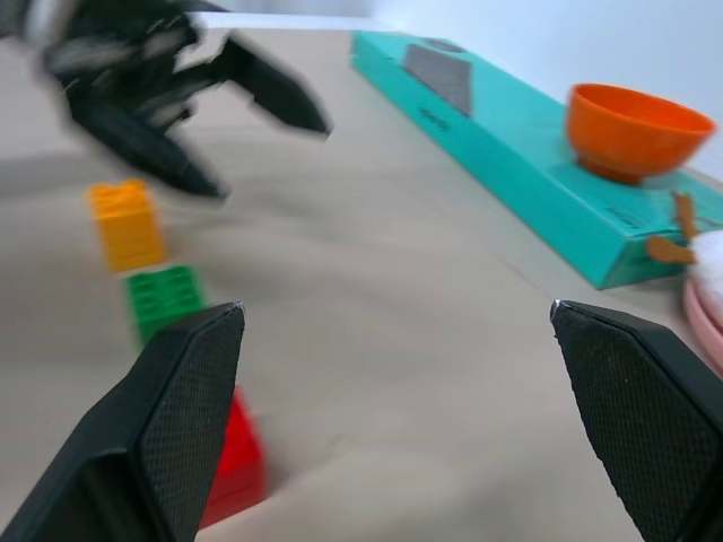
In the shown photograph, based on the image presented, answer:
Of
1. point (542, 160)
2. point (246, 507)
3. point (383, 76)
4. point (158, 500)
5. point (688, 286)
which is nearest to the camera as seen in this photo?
point (158, 500)

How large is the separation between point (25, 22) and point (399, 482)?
244 millimetres

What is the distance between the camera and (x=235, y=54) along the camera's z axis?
0.806ft

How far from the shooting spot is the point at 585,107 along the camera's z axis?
1.098 feet

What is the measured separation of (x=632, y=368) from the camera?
0.072 meters

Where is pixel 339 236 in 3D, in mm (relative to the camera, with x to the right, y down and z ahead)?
(-11, -22, 301)

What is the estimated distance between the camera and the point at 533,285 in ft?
0.954

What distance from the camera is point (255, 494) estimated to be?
0.158 metres

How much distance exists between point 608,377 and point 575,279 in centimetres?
24.8

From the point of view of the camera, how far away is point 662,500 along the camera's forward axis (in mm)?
65

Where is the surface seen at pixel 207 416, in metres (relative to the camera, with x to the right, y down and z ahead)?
(-0.025, 0.025, 0.075)

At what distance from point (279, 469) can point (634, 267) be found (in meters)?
0.263

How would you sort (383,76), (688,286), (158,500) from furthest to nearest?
(383,76)
(688,286)
(158,500)

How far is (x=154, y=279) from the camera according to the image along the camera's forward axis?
0.674ft

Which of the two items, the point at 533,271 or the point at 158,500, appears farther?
the point at 533,271

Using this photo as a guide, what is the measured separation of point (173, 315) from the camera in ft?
0.632

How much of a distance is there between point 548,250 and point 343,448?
222mm

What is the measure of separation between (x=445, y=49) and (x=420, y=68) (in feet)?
0.352

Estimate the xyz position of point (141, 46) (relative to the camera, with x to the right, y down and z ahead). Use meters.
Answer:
(-0.099, -0.103, 0.204)

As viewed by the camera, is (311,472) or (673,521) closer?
(673,521)

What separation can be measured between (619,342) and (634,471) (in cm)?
2.1

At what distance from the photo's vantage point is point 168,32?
0.214 m

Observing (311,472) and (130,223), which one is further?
(130,223)
